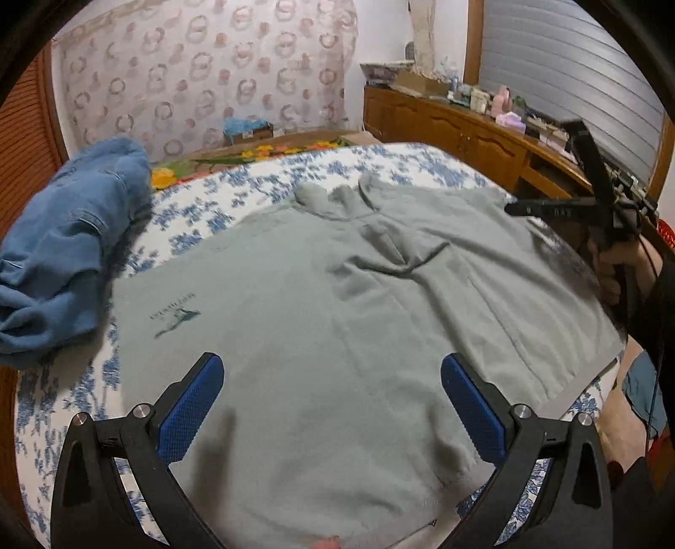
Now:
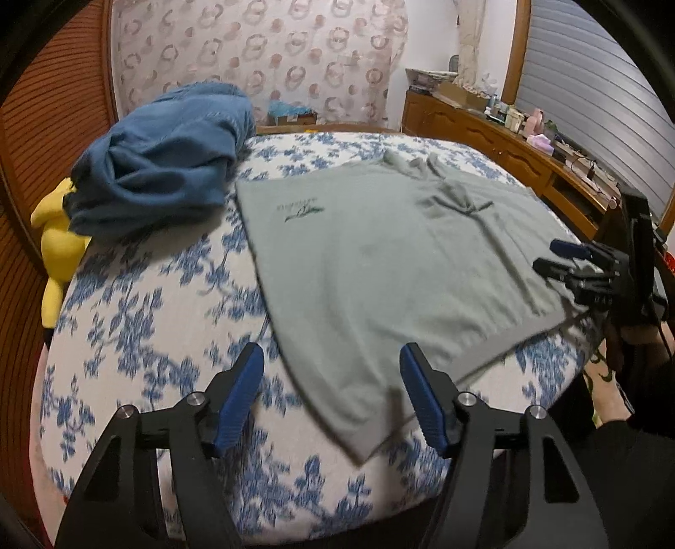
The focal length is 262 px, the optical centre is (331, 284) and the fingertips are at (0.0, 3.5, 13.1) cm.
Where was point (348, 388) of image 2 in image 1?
out of view
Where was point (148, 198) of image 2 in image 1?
[27, 340]
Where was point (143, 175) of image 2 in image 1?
[16, 317]
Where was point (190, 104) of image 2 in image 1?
[58, 198]
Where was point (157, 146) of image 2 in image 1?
[25, 275]
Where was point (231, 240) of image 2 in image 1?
[109, 369]
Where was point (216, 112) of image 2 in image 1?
[70, 213]
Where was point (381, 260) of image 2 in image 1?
[267, 389]
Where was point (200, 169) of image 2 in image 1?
[59, 298]
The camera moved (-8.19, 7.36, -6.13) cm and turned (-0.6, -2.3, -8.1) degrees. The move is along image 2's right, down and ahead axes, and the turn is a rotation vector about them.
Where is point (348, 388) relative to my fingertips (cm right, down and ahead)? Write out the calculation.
In image 1: out of view, so can't triangulate
Depth by eye ≈ 12.5 cm
Right of the camera ≈ 0.9 cm
Down from the camera ≈ 5.3 cm
From the fingertips = (right, down, depth) - fingertips = (0.9, 5.3, 12.5) - (0.0, 3.5, 13.1) = (0.9, 1.8, -0.6) cm
Is that point where the fingertips would close? maybe
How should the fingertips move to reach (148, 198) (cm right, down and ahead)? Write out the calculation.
In image 1: (27, 340)
Lens distortion: too large to triangulate
Depth by eye ≈ 15.5 cm
Right of the camera ≈ -13.9 cm
Down from the camera ≈ -6.5 cm
From the fingertips = (right, down, depth) - fingertips = (-13.9, -6.5, 15.5) - (0.0, 3.5, 13.1) = (-13.9, -10.0, 2.4) cm
Is that point where the fingertips would close? no
